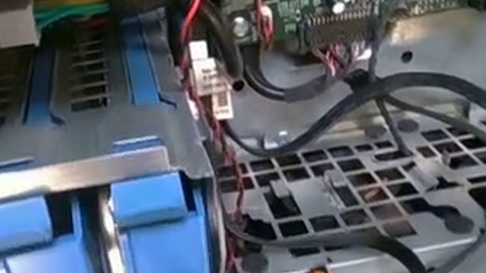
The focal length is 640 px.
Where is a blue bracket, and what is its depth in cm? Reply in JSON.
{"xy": [164, 230], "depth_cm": 15.2}
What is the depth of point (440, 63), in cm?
30.5
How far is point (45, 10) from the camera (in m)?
0.184
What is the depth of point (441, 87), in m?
0.295
